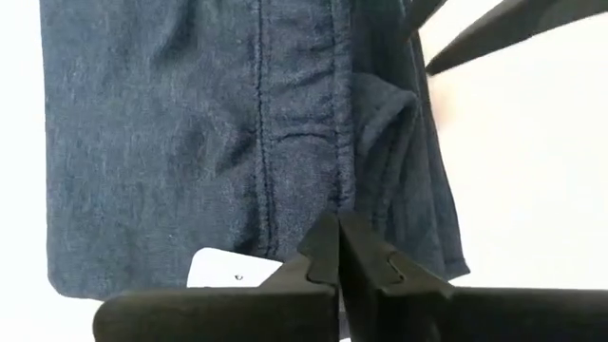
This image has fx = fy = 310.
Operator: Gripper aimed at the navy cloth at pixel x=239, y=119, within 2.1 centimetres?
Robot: No
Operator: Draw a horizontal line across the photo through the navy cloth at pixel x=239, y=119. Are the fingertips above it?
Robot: No
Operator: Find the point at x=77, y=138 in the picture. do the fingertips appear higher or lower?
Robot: Lower
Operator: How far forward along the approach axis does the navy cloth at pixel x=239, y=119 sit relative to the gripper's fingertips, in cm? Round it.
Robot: About 1 centimetre
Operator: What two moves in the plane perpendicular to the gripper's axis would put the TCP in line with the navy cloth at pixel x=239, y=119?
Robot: 3.3 centimetres left; 3.5 centimetres up
